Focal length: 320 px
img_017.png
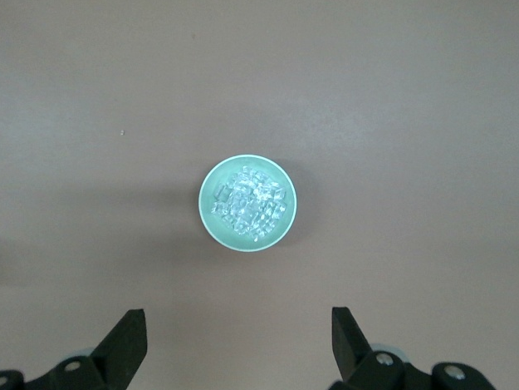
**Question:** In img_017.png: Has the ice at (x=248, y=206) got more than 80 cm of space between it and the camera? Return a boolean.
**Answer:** false

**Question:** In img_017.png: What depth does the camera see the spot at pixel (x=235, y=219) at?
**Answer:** about 47.2 cm

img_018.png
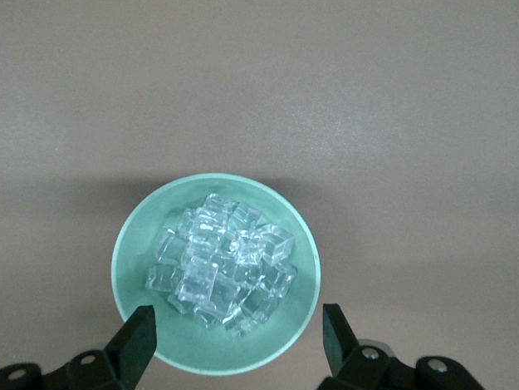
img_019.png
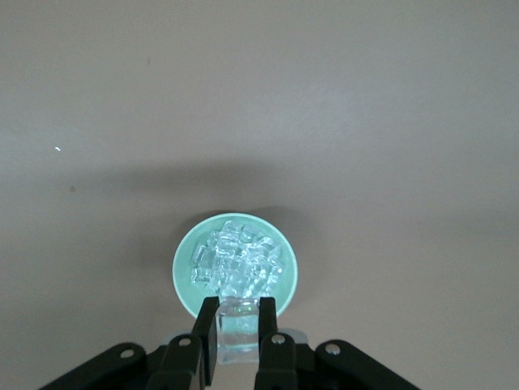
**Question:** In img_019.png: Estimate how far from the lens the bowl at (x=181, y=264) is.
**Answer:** about 35.5 cm

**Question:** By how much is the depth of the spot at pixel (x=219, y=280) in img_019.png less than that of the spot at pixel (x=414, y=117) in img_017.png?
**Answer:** 10.4 cm

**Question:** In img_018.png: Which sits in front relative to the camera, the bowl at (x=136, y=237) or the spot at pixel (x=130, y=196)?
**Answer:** the bowl at (x=136, y=237)

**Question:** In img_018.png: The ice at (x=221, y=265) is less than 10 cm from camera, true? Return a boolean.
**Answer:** false

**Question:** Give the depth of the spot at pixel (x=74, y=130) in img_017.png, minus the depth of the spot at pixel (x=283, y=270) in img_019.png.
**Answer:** 12.6 cm

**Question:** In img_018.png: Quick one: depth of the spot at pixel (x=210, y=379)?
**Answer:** about 27.0 cm

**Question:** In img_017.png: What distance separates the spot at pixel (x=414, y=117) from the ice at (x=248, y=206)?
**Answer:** about 27.7 cm

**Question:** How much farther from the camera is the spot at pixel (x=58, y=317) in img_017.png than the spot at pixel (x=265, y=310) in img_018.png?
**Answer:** 29.4 cm

